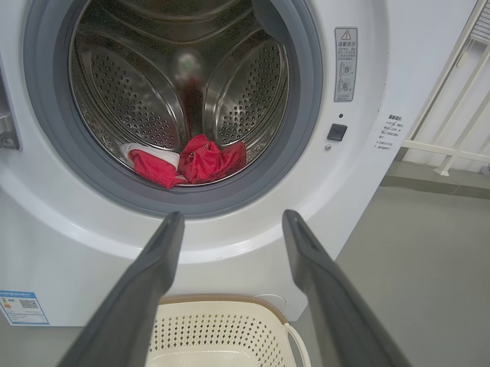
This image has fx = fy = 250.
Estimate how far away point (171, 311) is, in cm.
44.6
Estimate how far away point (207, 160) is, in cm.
40.7
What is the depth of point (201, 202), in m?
0.374
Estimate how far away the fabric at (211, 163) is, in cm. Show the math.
Physical size: about 6.6 cm
Edge pixels: (211, 141), (211, 181)
Size in pixels = 181 - 141 = 40 px
Depth = focal length * physical size / size in pixels = 250 * 6.6 / 40 = 41.2 cm
